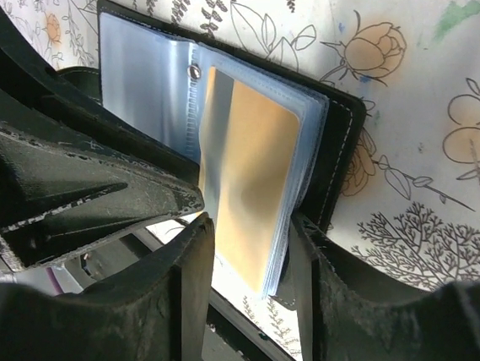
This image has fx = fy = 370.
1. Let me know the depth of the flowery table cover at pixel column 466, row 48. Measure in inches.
3.8 inches.
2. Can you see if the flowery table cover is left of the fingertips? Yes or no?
No.
